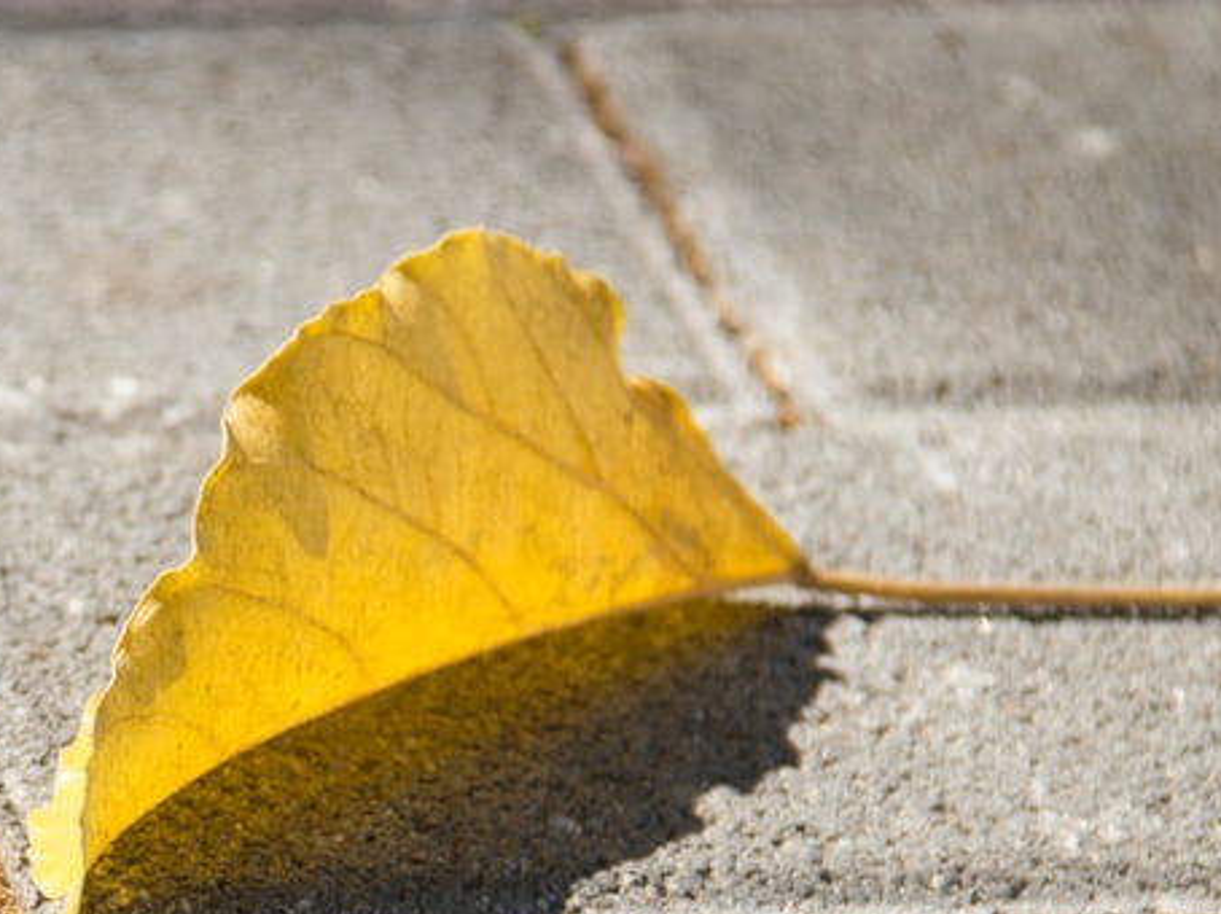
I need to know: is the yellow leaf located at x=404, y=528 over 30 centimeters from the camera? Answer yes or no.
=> yes
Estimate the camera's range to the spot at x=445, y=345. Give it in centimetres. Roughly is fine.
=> 43 centimeters
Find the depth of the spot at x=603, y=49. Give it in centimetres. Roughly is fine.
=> 60 centimeters
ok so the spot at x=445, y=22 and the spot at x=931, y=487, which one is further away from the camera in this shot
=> the spot at x=445, y=22
